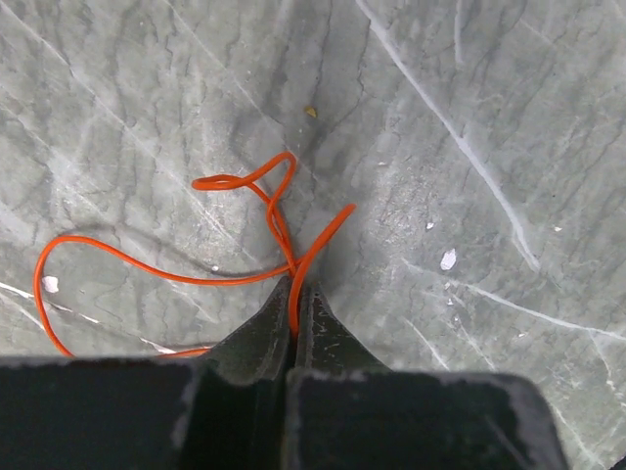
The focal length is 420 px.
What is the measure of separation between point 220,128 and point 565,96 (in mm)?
104

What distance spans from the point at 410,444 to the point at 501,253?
13.1 centimetres

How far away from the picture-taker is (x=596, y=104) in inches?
4.91

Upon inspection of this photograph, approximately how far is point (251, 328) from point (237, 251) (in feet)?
0.175

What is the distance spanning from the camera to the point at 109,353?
6.54 inches

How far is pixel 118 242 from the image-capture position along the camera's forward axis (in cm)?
14.6

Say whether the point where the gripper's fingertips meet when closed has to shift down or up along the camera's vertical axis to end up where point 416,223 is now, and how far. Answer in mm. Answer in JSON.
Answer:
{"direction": "up", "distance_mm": 22}

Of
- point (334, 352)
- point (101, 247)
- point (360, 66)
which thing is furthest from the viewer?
point (101, 247)

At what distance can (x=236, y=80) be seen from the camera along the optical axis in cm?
12.3

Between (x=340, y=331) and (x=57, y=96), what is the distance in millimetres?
108

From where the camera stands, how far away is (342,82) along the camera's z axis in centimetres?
12.3

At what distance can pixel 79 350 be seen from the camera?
6.51 inches

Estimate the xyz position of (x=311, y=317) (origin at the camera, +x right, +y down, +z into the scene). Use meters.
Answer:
(0.000, 0.020, 0.104)

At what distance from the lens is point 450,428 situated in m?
0.031

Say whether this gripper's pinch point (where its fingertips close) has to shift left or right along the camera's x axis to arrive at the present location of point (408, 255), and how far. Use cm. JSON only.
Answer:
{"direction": "right", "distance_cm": 3.7}

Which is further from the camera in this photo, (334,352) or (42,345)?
(42,345)

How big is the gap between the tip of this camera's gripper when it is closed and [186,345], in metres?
0.054

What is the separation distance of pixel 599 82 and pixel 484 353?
10.3 centimetres

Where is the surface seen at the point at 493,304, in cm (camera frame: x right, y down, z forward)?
(6.7, 2.6, 15.5)

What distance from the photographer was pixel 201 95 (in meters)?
0.125

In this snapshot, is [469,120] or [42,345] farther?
[42,345]

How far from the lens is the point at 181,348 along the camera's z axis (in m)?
0.165

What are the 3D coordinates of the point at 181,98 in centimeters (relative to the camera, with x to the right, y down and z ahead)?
(-3.9, -4.0, 12.5)

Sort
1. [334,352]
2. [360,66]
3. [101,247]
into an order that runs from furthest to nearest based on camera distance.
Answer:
[101,247] → [360,66] → [334,352]

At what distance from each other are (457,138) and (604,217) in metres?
0.060

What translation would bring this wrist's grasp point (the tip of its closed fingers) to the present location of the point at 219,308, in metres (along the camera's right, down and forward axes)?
(-0.031, 0.009, 0.008)

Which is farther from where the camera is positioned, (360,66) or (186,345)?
(186,345)
